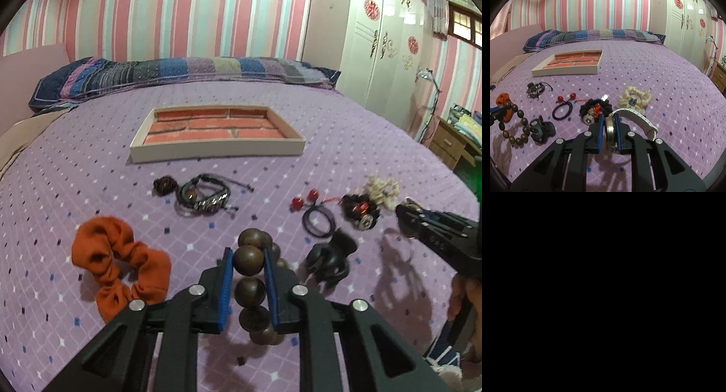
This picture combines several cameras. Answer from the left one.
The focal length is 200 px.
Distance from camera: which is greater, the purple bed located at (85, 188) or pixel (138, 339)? I think the purple bed located at (85, 188).
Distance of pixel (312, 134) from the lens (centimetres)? Looks like 49.3 centimetres.
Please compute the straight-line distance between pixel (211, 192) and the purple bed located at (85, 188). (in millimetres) 215 millimetres or so.
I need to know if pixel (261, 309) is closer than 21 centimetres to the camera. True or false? True.
